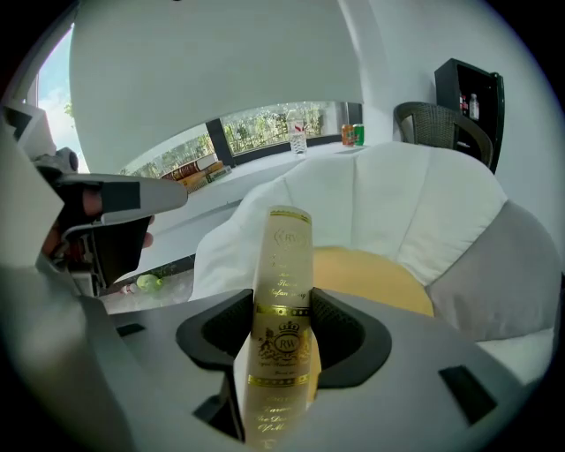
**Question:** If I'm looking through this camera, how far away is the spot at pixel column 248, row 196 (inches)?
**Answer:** 16.6 in, roughly.

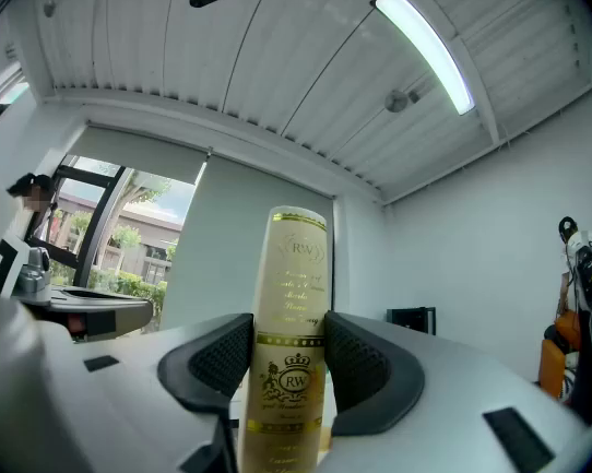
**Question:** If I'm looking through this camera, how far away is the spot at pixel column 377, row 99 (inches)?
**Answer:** 50.9 in, roughly.

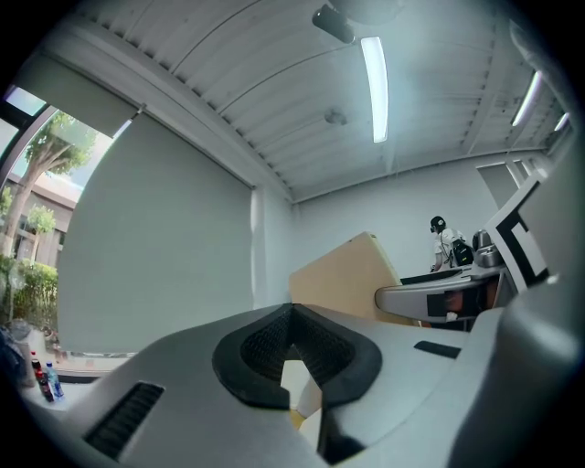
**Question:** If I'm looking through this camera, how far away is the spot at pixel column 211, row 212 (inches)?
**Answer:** 52.5 in, roughly.

